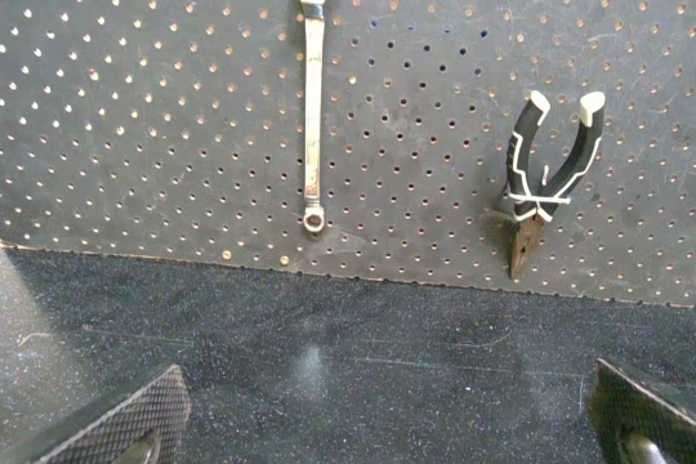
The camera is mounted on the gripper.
TCP lateral offset to the wrench located at <312, 116>	6.5 cm to the left
Wrist camera up/down from the gripper axis toward the wrench located at <312, 116>	Up
